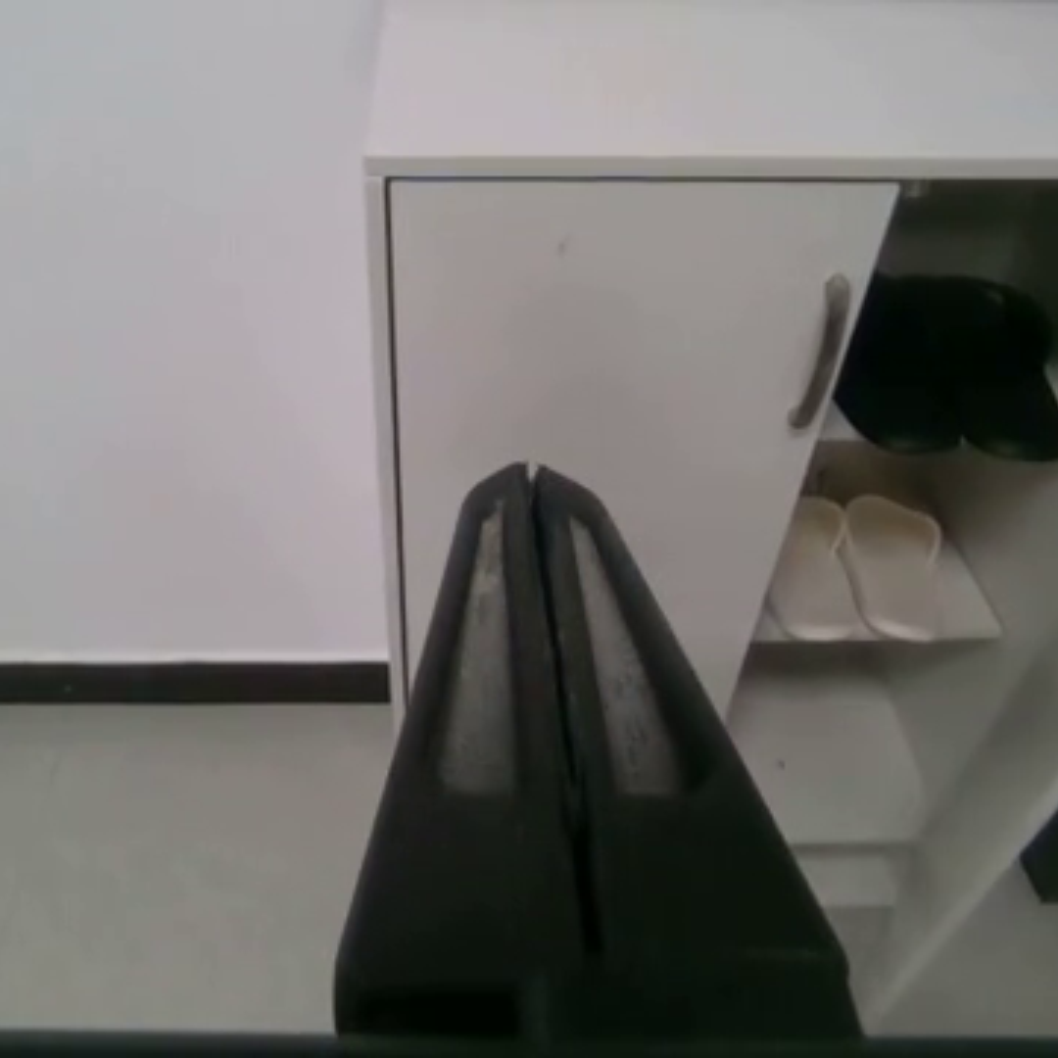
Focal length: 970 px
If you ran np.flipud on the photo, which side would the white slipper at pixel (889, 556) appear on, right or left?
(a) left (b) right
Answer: (b) right
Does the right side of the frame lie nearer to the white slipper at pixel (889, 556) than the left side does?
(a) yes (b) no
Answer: (a) yes
